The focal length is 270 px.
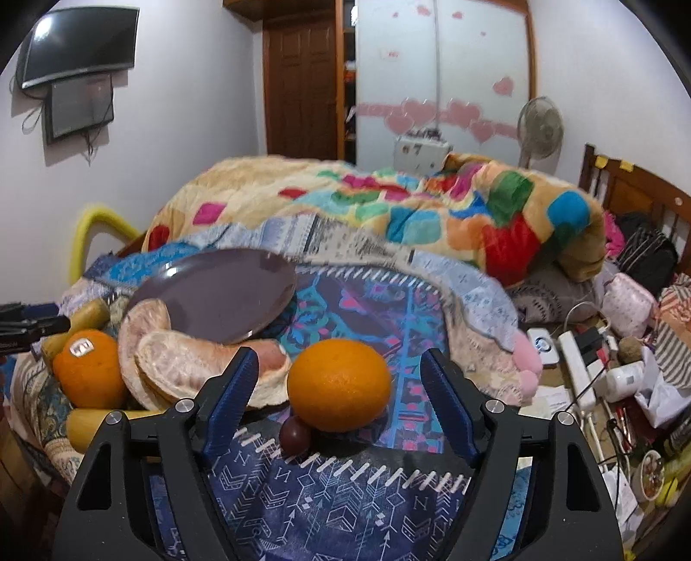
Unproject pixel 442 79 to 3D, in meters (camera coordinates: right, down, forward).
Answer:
(0.771, -1.521, 1.406)

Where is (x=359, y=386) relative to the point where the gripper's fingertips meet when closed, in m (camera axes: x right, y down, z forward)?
(0.010, 0.015, 0.000)

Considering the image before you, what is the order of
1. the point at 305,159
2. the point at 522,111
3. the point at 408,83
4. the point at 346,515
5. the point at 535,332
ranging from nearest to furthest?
the point at 346,515, the point at 535,332, the point at 522,111, the point at 408,83, the point at 305,159

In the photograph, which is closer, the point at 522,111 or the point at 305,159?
the point at 522,111

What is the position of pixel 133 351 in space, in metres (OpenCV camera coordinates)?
(-0.147, 0.047, 0.147)

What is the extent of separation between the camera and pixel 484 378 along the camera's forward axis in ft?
1.086

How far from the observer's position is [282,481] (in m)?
0.121

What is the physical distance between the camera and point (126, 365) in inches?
5.49

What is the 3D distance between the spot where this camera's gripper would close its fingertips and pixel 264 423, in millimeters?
77

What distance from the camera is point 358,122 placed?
1763 mm

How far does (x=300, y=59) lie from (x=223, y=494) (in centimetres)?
298.3

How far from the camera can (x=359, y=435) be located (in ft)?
0.484

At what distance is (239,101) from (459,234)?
2490mm

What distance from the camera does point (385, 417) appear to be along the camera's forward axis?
0.158m

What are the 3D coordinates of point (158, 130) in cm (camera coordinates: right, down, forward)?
(-112.1, -97.7, 117.2)

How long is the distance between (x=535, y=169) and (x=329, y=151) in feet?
6.208

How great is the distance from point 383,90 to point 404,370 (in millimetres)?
2079

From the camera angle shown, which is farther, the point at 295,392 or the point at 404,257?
the point at 404,257

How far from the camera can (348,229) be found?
487 mm

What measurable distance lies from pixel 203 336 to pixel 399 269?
0.716 ft

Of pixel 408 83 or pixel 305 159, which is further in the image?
pixel 305 159

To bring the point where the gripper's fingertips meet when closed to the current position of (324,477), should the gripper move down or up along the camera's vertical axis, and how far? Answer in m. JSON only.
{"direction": "down", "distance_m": 0.072}

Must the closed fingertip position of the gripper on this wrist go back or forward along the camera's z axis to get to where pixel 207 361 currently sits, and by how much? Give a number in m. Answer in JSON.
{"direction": "forward", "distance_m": 0.027}

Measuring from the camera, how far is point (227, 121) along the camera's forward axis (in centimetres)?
189.1

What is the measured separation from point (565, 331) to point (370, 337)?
1.680 feet

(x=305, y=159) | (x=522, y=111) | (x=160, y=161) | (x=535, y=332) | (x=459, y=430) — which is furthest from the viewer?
(x=305, y=159)

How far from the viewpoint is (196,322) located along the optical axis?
0.755 feet
